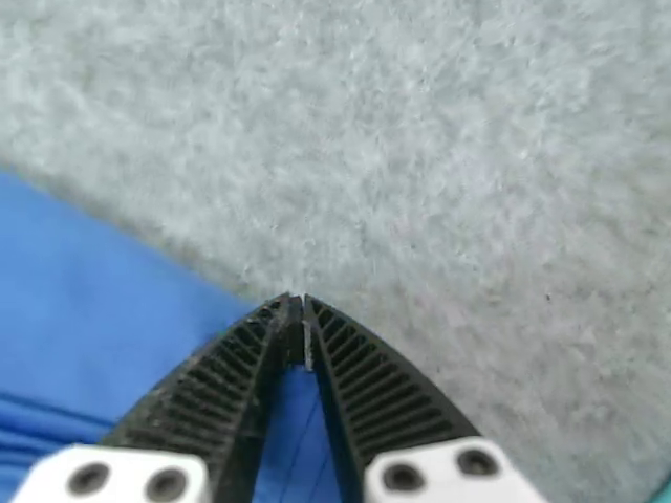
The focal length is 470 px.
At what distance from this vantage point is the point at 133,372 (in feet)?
0.428

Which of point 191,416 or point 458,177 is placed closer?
point 191,416

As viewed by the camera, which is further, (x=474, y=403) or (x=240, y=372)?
(x=474, y=403)

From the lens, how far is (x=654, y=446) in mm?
149

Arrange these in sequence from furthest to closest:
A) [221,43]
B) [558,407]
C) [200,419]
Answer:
[558,407] > [221,43] > [200,419]

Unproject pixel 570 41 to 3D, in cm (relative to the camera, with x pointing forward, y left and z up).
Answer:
(12.7, -6.4, 5.5)

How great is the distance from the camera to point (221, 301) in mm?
131

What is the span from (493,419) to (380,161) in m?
0.085

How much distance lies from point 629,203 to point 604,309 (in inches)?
1.23

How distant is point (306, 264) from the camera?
134 mm

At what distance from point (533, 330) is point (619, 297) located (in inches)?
1.05

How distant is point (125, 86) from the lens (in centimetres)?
12.5

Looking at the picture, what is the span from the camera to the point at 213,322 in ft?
0.427

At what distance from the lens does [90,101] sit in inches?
4.94

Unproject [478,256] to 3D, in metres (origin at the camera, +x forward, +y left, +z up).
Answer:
(0.136, -0.042, -0.003)

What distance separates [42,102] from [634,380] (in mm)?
186

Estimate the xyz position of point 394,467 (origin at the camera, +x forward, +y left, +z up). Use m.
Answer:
(0.076, -0.010, -0.035)

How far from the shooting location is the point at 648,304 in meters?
0.141

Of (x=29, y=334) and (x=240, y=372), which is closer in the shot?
(x=240, y=372)

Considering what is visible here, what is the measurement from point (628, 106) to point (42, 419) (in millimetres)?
180

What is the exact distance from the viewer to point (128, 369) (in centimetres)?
13.0

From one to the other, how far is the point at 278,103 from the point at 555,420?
124 millimetres

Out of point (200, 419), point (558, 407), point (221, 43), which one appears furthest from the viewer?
point (558, 407)
